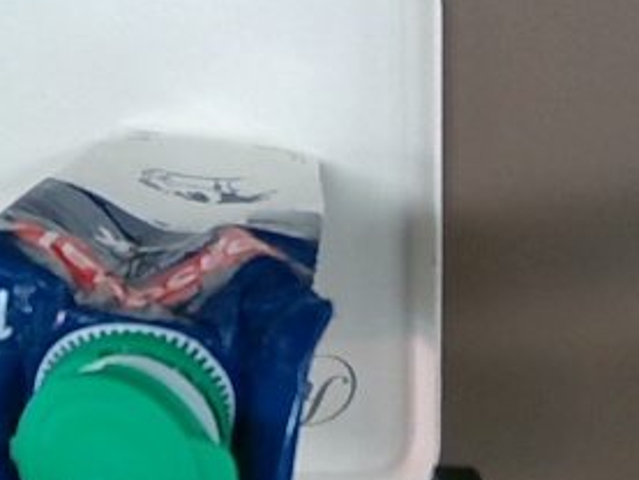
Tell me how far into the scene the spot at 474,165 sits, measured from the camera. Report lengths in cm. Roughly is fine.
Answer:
32 centimeters
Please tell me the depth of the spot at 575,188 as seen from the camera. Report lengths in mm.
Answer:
326 millimeters
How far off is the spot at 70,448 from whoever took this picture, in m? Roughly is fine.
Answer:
0.13 meters
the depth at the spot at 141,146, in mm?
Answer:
302 millimeters
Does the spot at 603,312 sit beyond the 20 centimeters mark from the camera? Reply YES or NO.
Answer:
YES
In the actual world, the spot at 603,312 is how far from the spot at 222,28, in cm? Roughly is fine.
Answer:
17 centimeters
